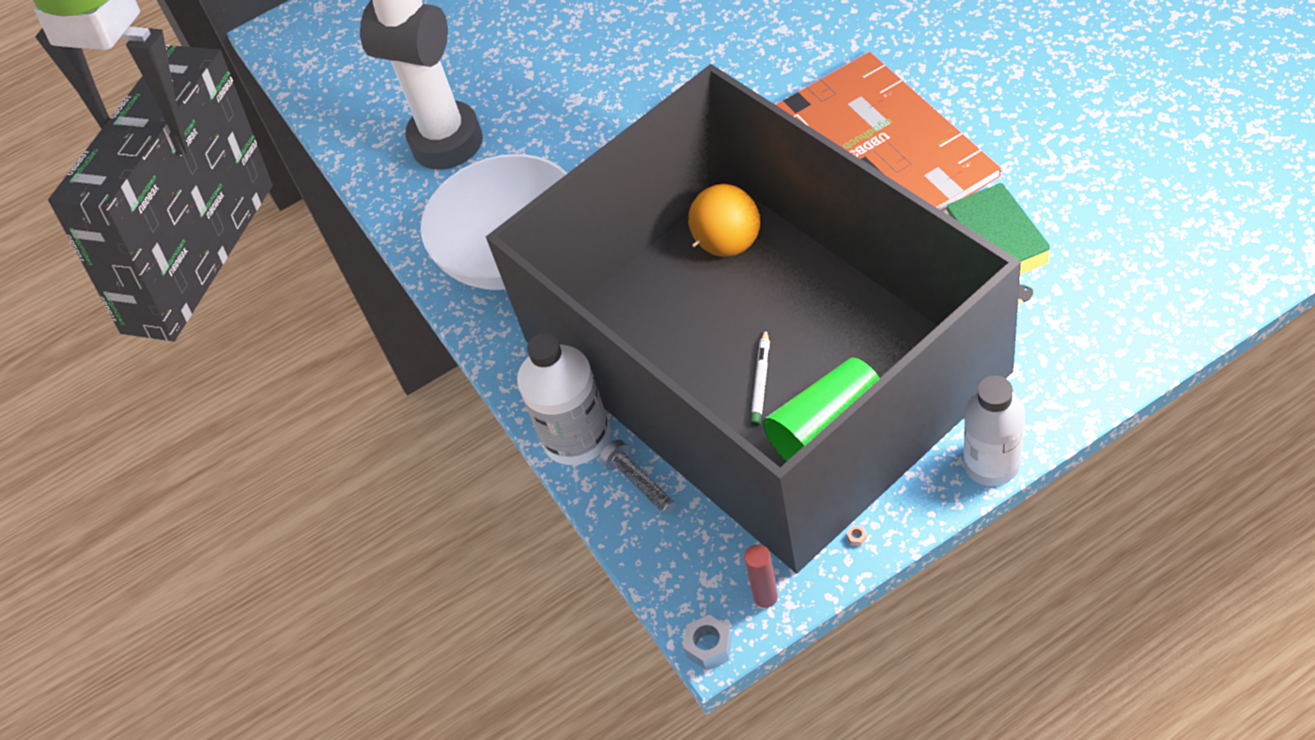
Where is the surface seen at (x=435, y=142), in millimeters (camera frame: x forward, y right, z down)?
(1698, -255, -261)

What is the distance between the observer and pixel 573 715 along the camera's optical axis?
2.205 m

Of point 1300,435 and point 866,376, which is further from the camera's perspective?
point 1300,435

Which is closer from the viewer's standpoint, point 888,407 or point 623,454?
point 888,407

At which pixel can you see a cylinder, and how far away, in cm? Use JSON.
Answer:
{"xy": [761, 576], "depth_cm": 128.4}

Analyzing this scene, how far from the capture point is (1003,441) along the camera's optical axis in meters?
1.309

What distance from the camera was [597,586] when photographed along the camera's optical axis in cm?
232.3

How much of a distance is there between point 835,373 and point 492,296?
40.9 centimetres

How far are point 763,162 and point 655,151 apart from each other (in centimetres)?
11.7

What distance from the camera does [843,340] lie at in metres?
1.488

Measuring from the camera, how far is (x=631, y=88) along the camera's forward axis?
1.749 m

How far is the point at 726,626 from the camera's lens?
130.8cm

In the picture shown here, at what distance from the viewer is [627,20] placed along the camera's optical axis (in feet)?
5.970

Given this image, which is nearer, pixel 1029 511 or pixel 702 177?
pixel 702 177

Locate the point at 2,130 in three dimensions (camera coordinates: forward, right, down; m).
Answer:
(3.187, -1.411, -0.517)

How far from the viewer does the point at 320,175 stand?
216.8 centimetres

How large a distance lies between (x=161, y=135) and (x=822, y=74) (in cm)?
78.6

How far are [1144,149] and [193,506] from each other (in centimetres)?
169.3
